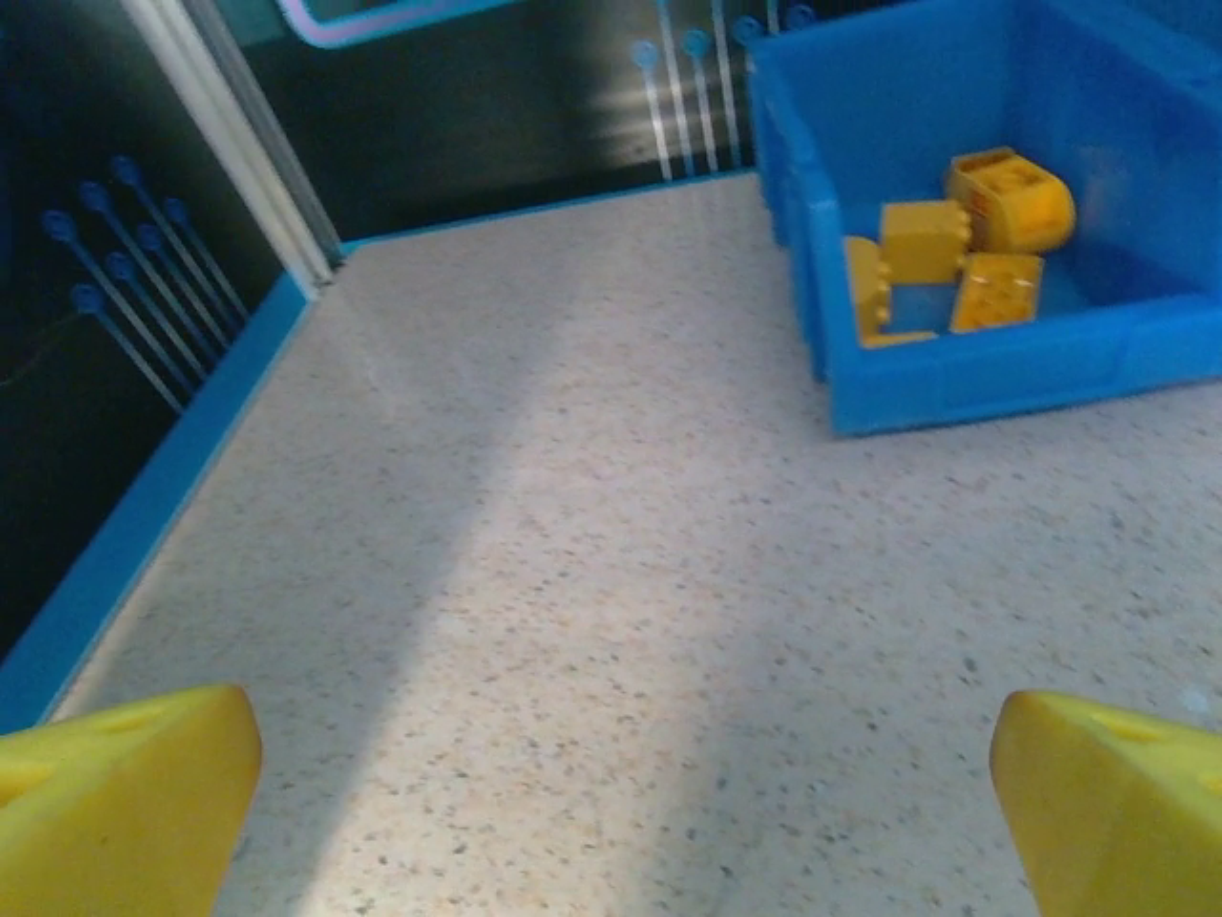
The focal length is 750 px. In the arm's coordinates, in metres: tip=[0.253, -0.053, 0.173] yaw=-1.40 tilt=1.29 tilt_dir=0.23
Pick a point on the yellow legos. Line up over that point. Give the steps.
Yellow legos: pixel (955, 251)
Spot straight below the gripper: below the picture
Error right in the picture ≈ 0.148 m
Error up in the picture ≈ 0.311 m
Picture right, in the arm's axes = (cos(yaw), sin(yaw)) = (cos(-1.40), sin(-1.40)) = (0.170, -0.985)
Picture up, in the arm's axes = (-sin(yaw), cos(yaw)) = (0.985, 0.170)
Move = error right × picture right + error up × picture up = 0.148 × (0.170, -0.985) + 0.311 × (0.985, 0.170) = (0.331, -0.093) m
Goal = tip + move = (0.253, -0.053) + (0.331, -0.093) = (0.584, -0.146) m
Length of the move = √(0.331² + (-0.093)²) = 0.344 m
Lined up before moving (within 0.02 m)? 0.344 ≥ 0.02, so no
